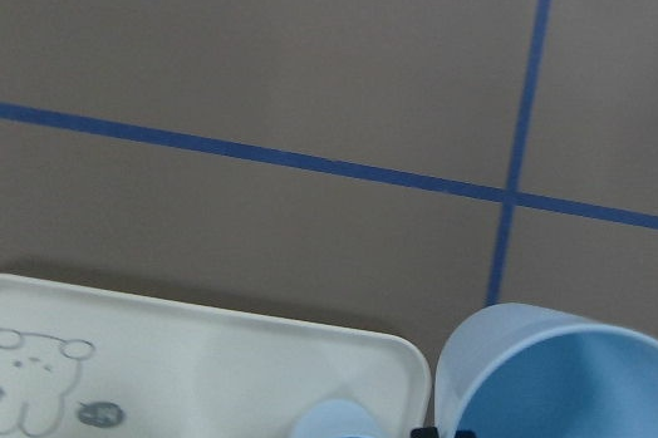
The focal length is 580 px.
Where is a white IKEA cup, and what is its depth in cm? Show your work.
Pixel: (335, 423)
Edge pixels: (295, 423), (377, 423)
Size in pixels = 377 - 295 = 82 px
True size ≈ 5.5 cm
Distance = focal length · true size / size in pixels = 580 · 5.5 / 82 = 38.9 cm
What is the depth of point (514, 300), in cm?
42.6
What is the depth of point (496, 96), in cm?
43.0
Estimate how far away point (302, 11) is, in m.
0.405
